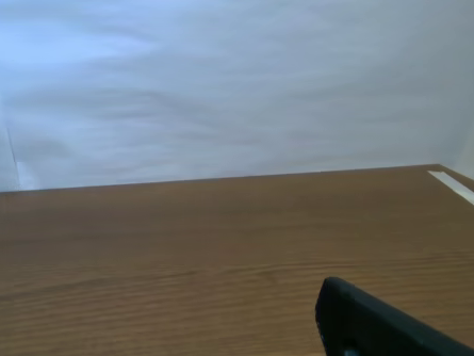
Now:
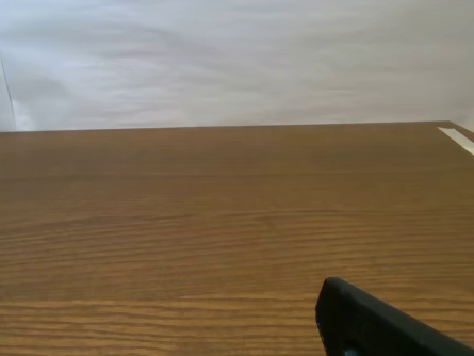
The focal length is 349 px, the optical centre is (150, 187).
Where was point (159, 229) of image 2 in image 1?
[161, 289]
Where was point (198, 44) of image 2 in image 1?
[191, 103]
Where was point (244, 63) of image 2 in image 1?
[236, 119]
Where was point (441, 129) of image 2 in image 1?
[431, 173]
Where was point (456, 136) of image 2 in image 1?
[446, 180]
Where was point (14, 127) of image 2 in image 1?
[18, 186]
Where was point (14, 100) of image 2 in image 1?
[18, 162]
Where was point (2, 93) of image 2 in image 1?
[6, 155]
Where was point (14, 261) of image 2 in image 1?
[18, 329]
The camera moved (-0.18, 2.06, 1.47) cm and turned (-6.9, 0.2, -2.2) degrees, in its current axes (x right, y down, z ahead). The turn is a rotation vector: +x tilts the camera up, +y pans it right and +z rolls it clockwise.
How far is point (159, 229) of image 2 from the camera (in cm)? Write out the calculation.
Match in image 1: (161, 289)
Lens distortion: small
Without the rotation = (161, 289) rotated by (6.9, -0.2, 2.2) degrees = (156, 245)
Shift in y = 245 - 229 = 16 px
Pixels from centre = 245 - 187 = 58 px
Depth = (focal length · move down - pixels from centre · move ahead) / shift = (349 · 2.06 - 58 · 1.47) / 16 = (718.94 - 85.26) / 16 = 633.68 / 16 = 39.6 cm
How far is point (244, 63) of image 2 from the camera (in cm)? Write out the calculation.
Match in image 1: (236, 119)
Lens distortion: small
Without the rotation = (236, 119) rotated by (6.9, -0.2, 2.2) degrees = (241, 78)
Shift in y = 78 - 63 = 15 px
Pixels from centre = 78 - 187 = -109 px
Depth = (focal length · move down - pixels from centre · move ahead) / shift = (349 · 2.06 - (-109) · 1.47) / 15 = (718.94 - (-160.23)) / 15 = 879.17 / 15 = 58.6 cm
